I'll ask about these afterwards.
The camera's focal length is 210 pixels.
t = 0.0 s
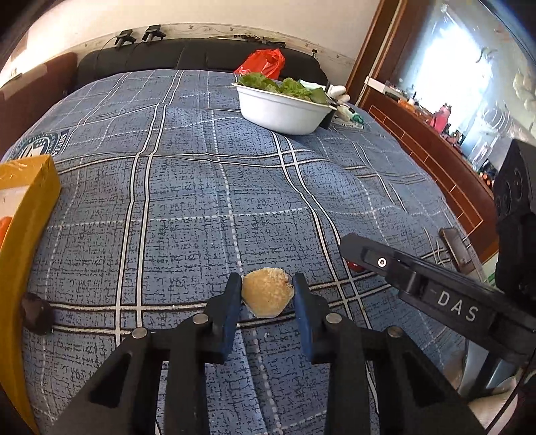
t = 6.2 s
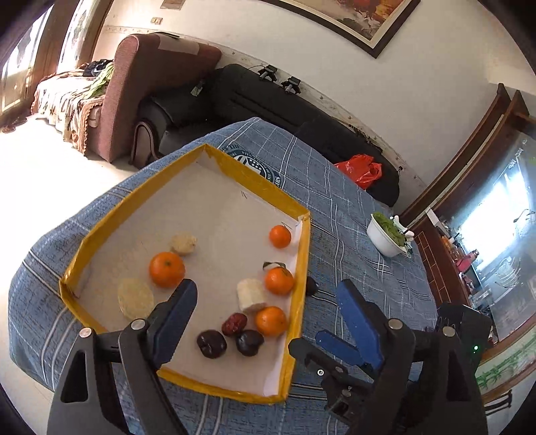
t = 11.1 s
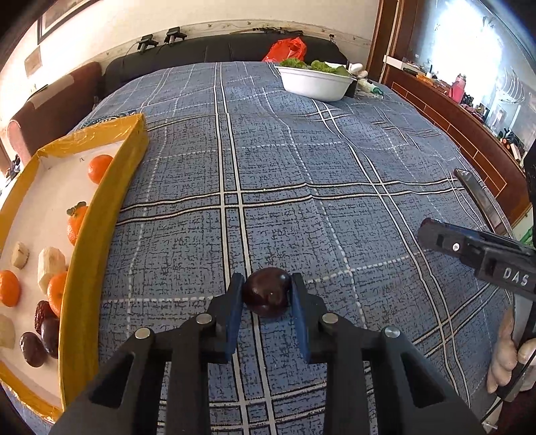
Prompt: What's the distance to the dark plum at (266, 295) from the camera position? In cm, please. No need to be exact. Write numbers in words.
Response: Eleven centimetres

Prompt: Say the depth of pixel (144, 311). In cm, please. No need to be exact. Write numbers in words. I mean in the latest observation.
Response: Eleven centimetres

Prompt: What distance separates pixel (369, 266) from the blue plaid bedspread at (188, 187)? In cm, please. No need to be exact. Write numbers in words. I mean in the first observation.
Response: Fifteen centimetres

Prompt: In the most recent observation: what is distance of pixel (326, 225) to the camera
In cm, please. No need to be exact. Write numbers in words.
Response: Sixteen centimetres

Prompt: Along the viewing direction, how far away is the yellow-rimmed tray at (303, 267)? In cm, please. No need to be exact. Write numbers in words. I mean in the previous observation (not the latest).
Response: Twenty-seven centimetres

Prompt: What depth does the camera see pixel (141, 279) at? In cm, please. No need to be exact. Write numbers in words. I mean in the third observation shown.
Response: Twelve centimetres

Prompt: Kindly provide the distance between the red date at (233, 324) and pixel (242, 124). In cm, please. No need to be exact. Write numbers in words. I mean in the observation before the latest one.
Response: Fifty-six centimetres

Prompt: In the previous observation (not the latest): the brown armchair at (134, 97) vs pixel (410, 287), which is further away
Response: The brown armchair at (134, 97)

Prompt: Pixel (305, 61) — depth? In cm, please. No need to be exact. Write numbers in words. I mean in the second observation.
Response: One hundred twenty-nine centimetres

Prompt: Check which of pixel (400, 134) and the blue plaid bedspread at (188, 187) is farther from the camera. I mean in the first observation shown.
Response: Pixel (400, 134)

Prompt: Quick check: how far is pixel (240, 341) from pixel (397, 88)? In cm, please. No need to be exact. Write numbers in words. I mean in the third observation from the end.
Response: One hundred sixty-one centimetres

